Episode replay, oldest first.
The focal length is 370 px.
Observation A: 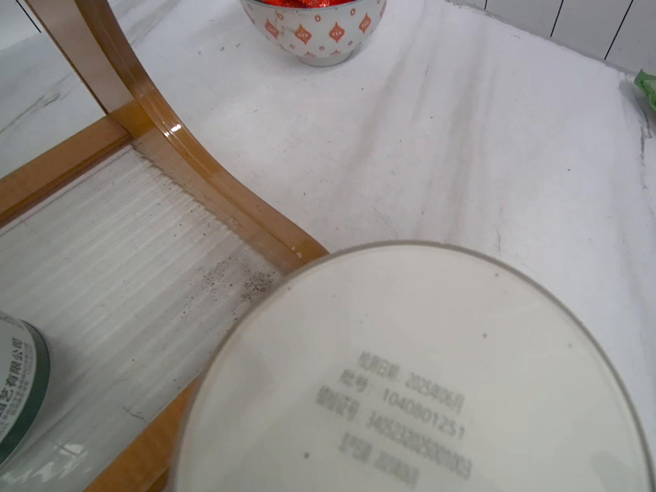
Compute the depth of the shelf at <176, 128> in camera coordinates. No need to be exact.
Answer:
7 inches
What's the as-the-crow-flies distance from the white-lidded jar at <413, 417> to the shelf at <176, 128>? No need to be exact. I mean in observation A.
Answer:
7 inches
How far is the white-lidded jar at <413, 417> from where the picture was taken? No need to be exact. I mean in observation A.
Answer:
3 inches
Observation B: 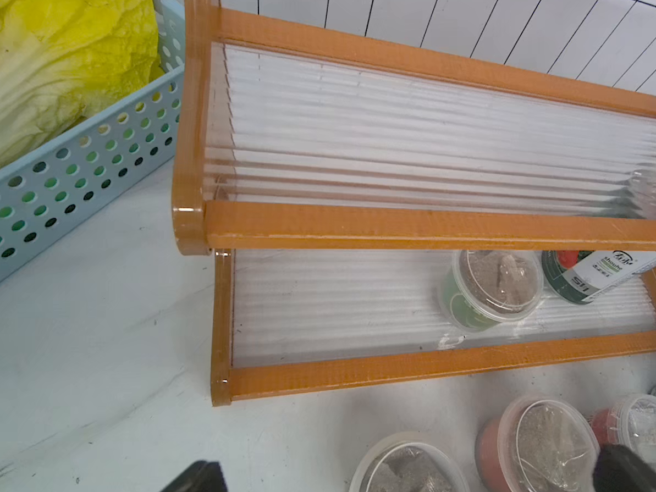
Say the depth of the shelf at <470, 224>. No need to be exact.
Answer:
8 inches
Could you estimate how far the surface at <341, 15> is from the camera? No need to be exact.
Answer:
17 inches
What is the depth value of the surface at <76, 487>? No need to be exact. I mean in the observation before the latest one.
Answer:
6 inches
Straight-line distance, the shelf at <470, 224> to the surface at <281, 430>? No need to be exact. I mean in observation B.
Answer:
8 inches
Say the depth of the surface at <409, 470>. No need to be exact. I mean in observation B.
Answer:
9 inches
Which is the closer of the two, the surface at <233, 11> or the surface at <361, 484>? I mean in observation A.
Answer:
the surface at <361, 484>
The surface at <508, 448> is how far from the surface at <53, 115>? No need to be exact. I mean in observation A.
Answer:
13 inches
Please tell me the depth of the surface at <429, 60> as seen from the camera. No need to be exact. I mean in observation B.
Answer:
10 inches
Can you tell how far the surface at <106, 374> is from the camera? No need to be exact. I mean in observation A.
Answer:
7 inches
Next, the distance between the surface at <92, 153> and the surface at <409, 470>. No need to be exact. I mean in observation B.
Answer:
12 inches
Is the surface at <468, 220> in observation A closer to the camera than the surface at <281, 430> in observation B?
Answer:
yes
